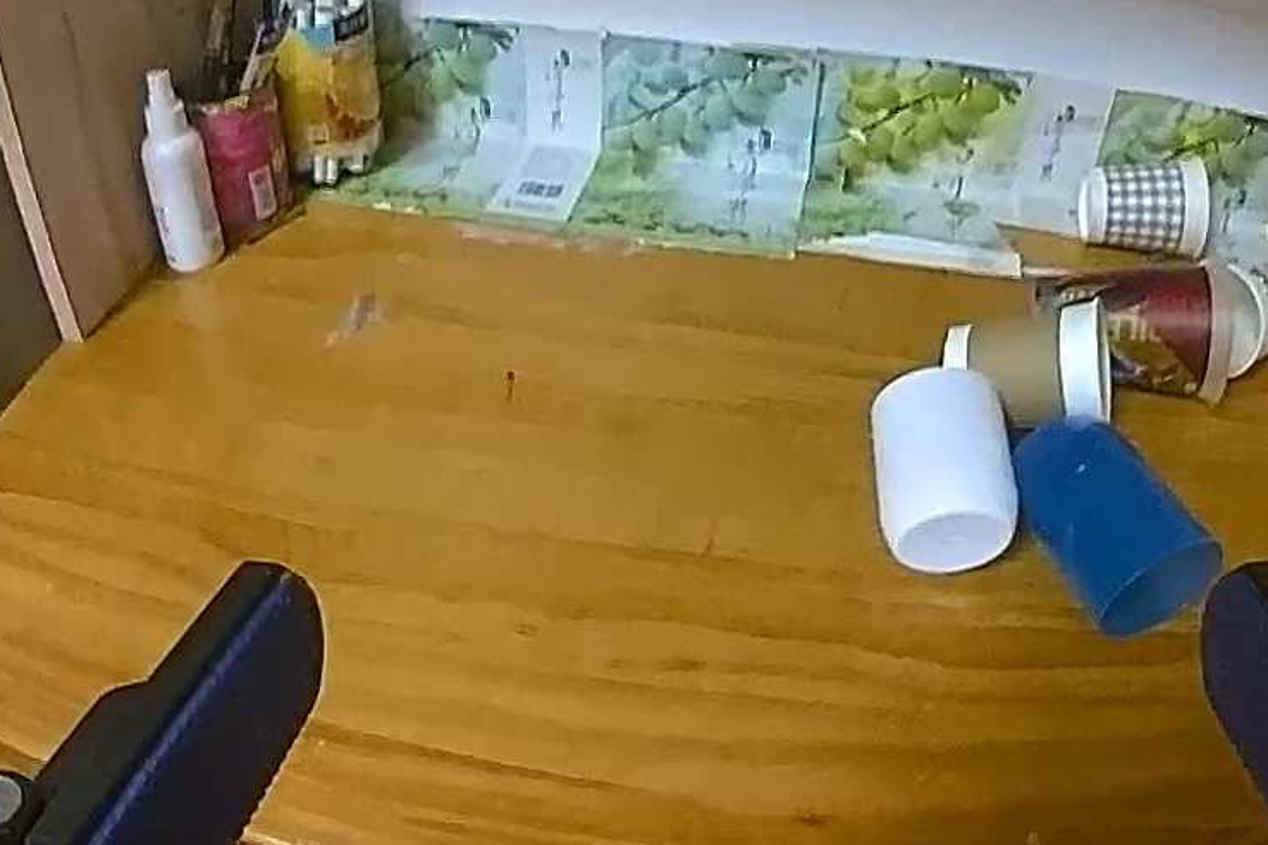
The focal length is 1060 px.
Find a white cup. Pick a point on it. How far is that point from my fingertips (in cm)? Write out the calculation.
Where the fingertips would meet: at (748, 545), depth: about 13.1 cm
White cup: at (943, 481), depth: about 46.7 cm
Forward = object depth - fingertip depth = 46.7 - 13.1 = 33.6 cm
Right of the fingertips: about 8.8 cm
Down from the fingertips: about 6.1 cm
Distance = sqrt(forward^2 + right^2 + down^2) = sqrt(33.6^2 + 8.8^2 + 6.1^2) = 35.3 cm
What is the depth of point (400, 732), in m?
0.392
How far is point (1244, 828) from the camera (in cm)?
36.9
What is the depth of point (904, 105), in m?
0.746
